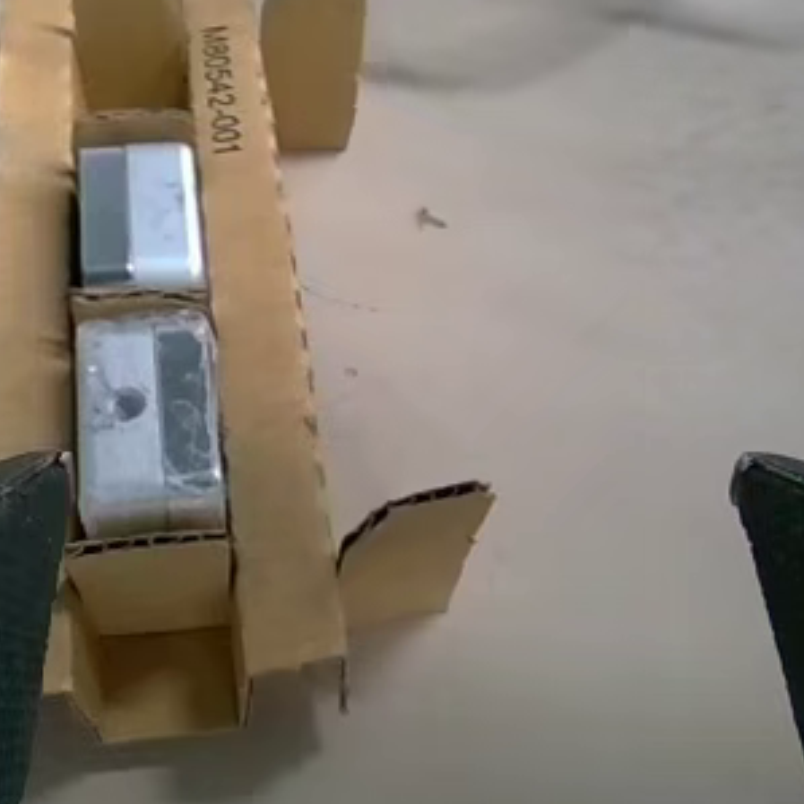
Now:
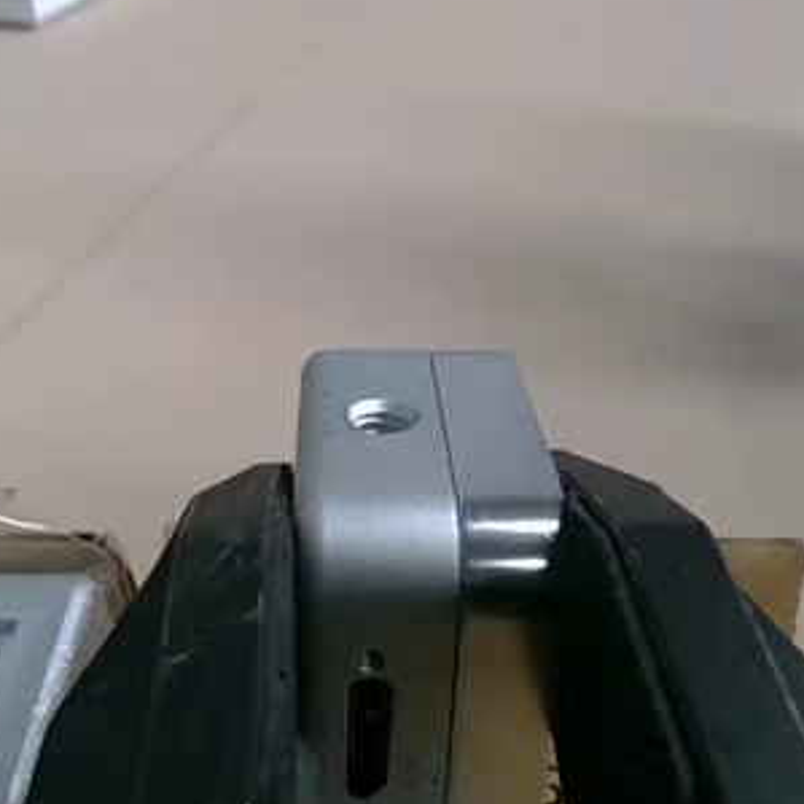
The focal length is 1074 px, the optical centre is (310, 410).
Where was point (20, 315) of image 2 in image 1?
out of view
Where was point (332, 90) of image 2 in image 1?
out of view
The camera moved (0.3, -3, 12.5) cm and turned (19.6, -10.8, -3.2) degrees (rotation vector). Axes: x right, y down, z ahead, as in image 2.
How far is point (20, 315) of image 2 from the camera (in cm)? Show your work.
In image 1: out of view, so can't triangulate
Depth by eye ≈ 28.4 cm
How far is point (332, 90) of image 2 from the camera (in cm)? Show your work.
In image 1: out of view, so can't triangulate
Depth by eye ≈ 41.0 cm
